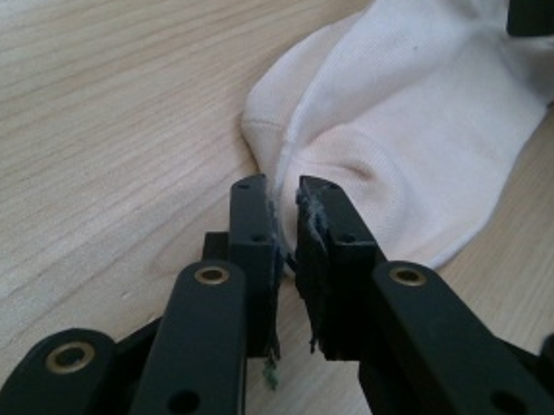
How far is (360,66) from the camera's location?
0.420 feet

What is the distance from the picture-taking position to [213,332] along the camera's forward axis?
57 millimetres

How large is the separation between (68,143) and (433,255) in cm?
10.0

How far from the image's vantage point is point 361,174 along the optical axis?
0.12 meters

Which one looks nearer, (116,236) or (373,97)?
(116,236)

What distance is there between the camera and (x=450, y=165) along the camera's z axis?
0.482 feet

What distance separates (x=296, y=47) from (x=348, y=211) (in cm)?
7.4

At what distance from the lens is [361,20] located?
5.41 inches

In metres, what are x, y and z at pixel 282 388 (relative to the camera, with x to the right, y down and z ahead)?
(0.001, 0.041, 0.096)

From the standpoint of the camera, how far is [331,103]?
0.393 feet

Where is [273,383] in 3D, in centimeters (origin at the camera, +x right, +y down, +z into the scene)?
(-0.1, 4.0, 9.6)

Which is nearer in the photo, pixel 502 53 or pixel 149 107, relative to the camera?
pixel 149 107

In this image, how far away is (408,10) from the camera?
6.17 inches

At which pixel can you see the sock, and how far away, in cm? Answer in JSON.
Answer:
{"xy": [400, 118], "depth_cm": 14.6}

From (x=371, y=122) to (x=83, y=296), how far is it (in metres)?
0.10

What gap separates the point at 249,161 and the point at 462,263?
74 millimetres

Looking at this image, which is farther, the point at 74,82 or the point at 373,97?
the point at 373,97

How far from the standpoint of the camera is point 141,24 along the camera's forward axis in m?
0.13
